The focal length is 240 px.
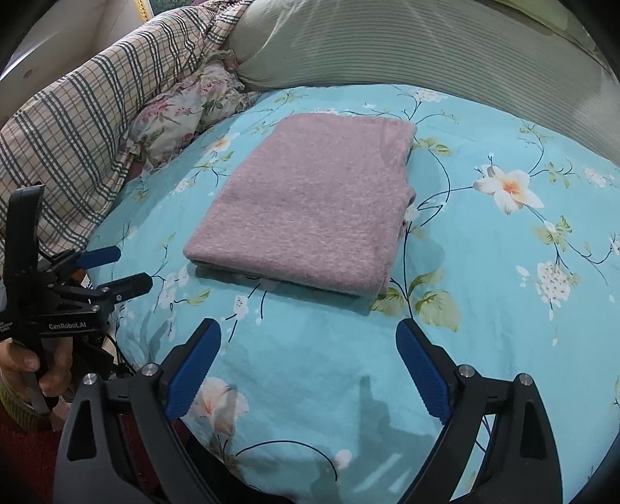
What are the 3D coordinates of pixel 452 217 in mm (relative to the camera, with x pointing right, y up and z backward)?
(163, 43, -232)

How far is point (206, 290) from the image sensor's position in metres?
0.237

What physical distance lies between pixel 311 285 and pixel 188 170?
419mm

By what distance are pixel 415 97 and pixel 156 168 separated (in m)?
0.666

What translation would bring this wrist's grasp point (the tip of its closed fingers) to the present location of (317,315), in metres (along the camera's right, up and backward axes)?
(0.008, -0.014, -0.071)

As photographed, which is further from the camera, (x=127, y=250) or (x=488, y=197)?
(x=127, y=250)

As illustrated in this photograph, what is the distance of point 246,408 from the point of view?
0.523ft

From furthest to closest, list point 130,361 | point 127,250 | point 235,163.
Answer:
point 235,163 > point 127,250 > point 130,361

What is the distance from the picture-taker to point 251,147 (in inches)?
17.01

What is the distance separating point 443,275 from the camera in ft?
0.627

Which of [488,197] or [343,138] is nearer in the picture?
[488,197]

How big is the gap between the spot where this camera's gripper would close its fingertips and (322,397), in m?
0.075

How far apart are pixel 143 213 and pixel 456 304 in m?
0.522

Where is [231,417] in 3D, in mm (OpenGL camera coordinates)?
(-62, -133, -157)

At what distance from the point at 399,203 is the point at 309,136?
0.198 meters

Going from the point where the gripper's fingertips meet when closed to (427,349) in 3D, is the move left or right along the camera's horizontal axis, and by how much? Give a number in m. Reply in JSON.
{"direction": "right", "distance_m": 0.048}

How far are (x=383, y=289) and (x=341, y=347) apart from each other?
58mm

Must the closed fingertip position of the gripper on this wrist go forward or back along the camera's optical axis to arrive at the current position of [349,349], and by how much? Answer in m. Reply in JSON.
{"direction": "forward", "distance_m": 0.047}

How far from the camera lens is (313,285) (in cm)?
20.0

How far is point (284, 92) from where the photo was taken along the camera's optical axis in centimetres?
54.5

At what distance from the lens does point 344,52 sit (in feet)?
1.345

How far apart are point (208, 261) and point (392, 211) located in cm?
18.3

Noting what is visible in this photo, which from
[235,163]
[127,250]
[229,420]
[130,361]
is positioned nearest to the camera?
[229,420]

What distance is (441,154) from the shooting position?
299mm

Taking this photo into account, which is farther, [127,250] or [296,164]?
[127,250]

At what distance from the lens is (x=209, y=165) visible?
0.434m

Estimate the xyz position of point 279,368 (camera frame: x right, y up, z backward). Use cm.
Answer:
(-2.2, -9.0, -17.6)
